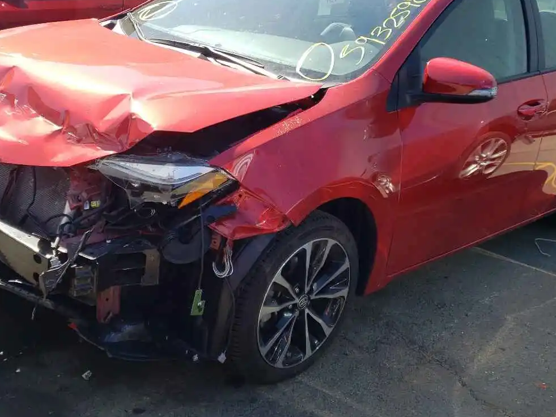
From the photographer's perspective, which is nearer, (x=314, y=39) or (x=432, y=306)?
(x=314, y=39)

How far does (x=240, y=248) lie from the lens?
279 centimetres

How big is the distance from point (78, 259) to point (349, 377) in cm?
143

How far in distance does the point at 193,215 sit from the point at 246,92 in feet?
1.81

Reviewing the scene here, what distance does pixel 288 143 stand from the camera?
2747mm

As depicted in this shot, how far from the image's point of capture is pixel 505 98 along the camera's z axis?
3.80 m

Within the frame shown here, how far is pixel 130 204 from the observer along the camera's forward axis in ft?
8.69

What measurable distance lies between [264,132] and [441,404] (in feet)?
4.86

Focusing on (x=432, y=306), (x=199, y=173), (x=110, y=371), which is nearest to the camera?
(x=199, y=173)

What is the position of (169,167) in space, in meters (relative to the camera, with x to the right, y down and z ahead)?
(-0.38, -0.14, 2.52)

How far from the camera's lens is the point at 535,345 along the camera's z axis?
3.88 m

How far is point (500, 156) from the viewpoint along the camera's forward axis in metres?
3.87

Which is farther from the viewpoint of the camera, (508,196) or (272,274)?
(508,196)

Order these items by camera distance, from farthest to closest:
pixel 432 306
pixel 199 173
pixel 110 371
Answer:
pixel 432 306 → pixel 110 371 → pixel 199 173

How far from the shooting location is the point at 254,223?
104 inches

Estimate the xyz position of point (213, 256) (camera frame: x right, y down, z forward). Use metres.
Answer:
(-0.24, 0.18, 2.72)

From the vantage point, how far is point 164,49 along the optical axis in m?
3.44

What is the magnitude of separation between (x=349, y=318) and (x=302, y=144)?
139cm

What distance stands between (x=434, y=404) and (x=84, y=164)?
1846 millimetres

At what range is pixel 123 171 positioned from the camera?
98.8 inches

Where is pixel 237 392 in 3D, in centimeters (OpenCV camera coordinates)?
(-17, 78, 308)

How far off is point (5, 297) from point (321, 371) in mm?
1551

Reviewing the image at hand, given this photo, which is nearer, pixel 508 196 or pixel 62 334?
pixel 62 334
